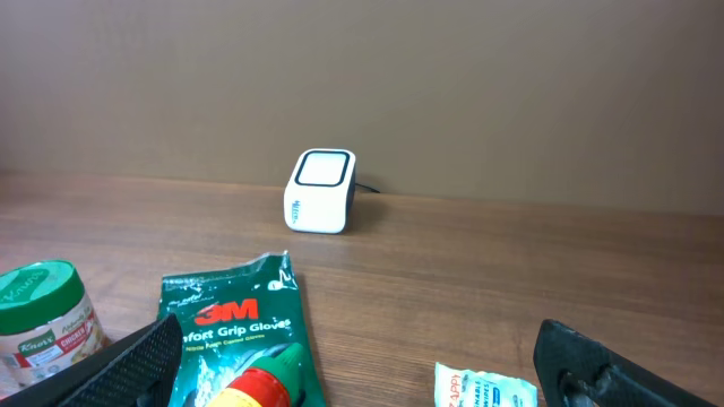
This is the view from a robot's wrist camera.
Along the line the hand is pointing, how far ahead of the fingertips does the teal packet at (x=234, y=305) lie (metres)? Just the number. 0.212
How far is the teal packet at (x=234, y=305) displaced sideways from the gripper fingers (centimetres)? 12.3 to the left
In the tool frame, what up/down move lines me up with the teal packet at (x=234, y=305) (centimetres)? 17.1 down
